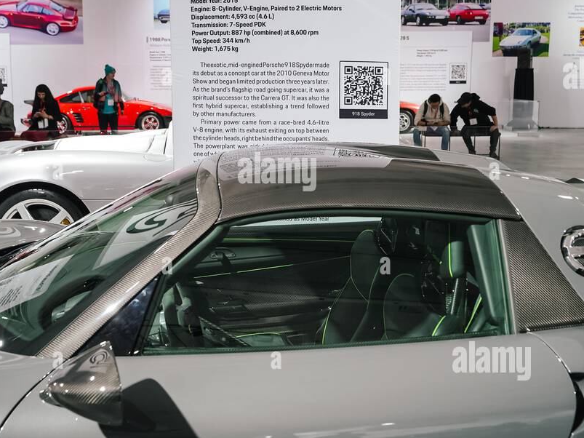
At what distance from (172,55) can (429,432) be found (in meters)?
3.50

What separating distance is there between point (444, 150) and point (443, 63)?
49.4 ft

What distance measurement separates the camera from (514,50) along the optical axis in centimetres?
1750

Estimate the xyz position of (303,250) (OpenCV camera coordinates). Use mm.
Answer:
(40, 110, 2521)

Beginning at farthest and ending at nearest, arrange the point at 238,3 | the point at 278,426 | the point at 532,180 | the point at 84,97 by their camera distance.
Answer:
the point at 84,97
the point at 238,3
the point at 532,180
the point at 278,426

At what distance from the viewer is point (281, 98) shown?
464 cm

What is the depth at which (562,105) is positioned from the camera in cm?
1797

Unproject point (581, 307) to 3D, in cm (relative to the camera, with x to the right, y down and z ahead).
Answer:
(71, 22, 178)

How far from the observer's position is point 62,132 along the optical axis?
7.72 metres

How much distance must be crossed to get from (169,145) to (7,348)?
3936 millimetres

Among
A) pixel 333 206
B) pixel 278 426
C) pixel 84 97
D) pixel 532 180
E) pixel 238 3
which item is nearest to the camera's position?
pixel 278 426

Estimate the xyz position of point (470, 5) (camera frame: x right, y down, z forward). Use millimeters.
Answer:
(4258, -5084, 17190)

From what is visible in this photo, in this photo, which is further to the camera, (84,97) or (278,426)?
(84,97)

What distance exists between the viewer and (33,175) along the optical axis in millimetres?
5114

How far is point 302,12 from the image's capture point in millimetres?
4561

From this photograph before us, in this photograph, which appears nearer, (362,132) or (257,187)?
(257,187)

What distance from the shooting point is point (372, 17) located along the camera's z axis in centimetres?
459

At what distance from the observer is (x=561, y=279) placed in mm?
1806

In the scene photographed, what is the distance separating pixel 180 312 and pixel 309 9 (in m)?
3.15

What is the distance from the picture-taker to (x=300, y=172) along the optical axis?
2083 mm

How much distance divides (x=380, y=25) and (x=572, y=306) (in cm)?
318

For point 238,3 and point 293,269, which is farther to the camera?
point 238,3

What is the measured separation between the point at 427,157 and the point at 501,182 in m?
0.36
